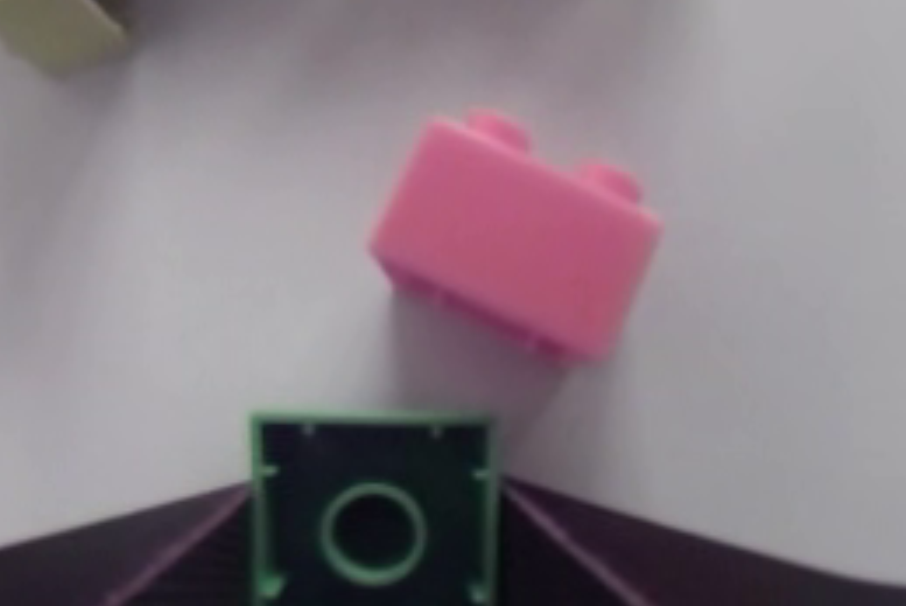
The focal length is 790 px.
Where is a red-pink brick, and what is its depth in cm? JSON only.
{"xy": [508, 236], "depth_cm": 9.3}
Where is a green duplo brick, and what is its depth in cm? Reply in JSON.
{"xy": [376, 530], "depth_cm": 9.9}
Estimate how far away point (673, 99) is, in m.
0.124
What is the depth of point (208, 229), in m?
0.130
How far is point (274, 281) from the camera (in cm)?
12.7
